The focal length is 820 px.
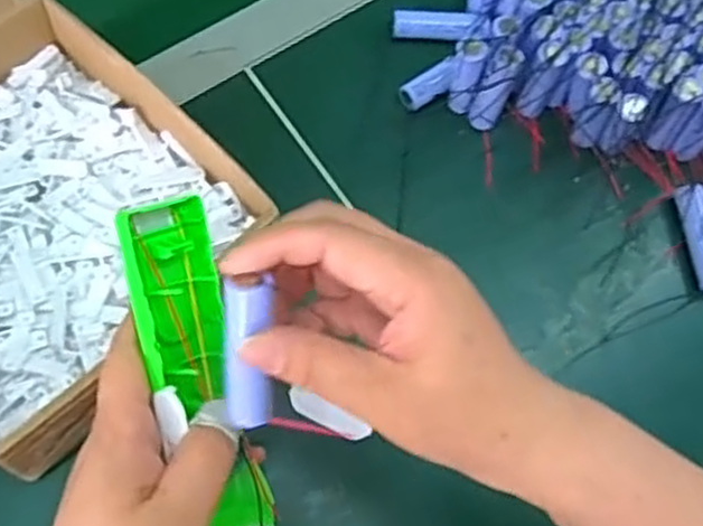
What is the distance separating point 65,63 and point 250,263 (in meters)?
0.28

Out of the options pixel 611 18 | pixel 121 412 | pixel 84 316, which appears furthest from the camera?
pixel 611 18

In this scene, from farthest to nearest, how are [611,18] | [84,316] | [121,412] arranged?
[611,18] → [84,316] → [121,412]

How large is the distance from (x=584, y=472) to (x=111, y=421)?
7.35 inches

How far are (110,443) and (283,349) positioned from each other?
0.08 m

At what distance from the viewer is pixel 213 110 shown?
1.773ft

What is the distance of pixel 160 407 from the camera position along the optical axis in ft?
1.14

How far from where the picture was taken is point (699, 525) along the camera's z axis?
0.33 metres

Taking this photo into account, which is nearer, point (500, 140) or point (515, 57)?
point (515, 57)

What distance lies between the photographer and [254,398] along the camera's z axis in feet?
1.09

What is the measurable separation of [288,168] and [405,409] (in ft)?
0.85

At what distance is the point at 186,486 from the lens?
12.89 inches

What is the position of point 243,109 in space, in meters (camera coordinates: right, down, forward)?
(-0.074, -0.105, 0.541)

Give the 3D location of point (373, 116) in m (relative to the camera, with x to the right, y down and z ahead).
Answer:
(0.014, -0.099, 0.544)

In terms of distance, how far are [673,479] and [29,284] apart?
337 millimetres

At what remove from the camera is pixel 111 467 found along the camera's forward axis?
1.053 ft

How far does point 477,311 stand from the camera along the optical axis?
1.044 ft

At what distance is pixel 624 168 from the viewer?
545mm

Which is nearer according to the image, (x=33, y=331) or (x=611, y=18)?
(x=33, y=331)

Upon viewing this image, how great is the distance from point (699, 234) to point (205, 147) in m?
0.31

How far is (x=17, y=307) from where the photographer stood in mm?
446

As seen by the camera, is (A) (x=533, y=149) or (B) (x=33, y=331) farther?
(A) (x=533, y=149)

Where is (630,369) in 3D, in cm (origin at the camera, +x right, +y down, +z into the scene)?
(16.6, 6.2, 50.4)
